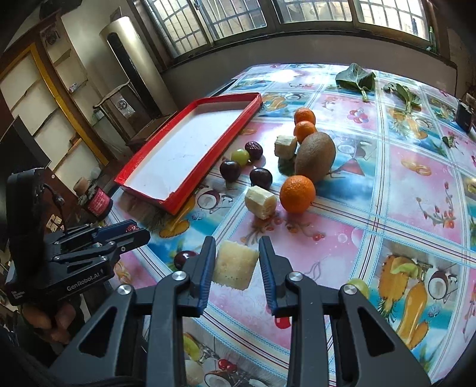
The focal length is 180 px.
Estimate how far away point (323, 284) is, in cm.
12.5
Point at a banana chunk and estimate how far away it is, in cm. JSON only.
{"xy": [285, 144], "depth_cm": 20.4}
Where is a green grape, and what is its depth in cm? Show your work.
Pixel: (240, 156)
Edges: (233, 151), (248, 161)
Apparent span = sqrt((248 - 233)**2 + (161 - 151)**2) = 18 px
Actual span ~ 2.4 cm
Distance = focal length * actual span / apparent span = 180 * 2.4 / 18 = 24.0 cm
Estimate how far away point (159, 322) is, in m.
0.05
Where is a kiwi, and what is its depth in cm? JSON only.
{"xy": [316, 152], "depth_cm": 16.4}
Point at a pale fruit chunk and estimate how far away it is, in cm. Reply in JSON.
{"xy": [235, 262], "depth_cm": 10.4}
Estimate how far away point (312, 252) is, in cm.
14.5
